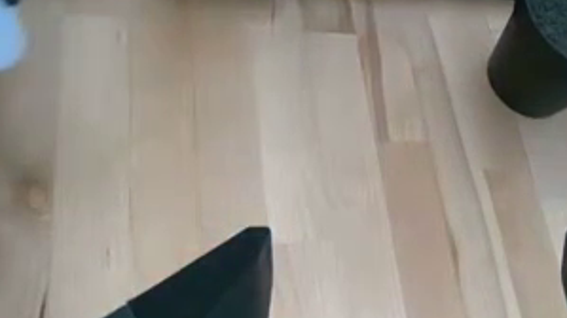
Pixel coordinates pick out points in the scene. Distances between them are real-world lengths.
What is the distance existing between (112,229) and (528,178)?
344mm

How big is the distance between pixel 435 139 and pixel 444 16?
144 mm

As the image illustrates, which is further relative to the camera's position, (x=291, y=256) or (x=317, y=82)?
(x=317, y=82)

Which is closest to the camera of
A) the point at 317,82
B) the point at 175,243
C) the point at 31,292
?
the point at 31,292

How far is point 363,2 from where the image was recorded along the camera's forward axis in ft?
1.863

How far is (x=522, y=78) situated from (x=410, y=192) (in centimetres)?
14.5

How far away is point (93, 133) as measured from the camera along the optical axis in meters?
0.454

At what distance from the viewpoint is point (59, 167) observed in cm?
43.8

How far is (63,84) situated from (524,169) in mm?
383

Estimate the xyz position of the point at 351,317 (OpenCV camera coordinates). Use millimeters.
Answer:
(50, 113, 430)

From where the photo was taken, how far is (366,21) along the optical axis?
21.95 inches

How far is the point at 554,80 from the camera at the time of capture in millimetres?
479

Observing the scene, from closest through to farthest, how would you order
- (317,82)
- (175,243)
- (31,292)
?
(31,292), (175,243), (317,82)

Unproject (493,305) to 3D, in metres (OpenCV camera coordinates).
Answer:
(0.164, 0.115, 0.455)

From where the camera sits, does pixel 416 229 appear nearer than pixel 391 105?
Yes

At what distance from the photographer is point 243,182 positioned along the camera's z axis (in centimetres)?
46.0

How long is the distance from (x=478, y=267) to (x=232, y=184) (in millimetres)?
204

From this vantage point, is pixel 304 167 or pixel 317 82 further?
pixel 317 82

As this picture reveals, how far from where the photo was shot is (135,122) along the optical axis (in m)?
0.465

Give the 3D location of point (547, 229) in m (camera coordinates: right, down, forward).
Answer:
(0.226, 0.061, 0.496)

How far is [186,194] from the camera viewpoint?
0.448 meters

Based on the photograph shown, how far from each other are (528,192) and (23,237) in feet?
1.288

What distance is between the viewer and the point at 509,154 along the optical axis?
1.718 ft
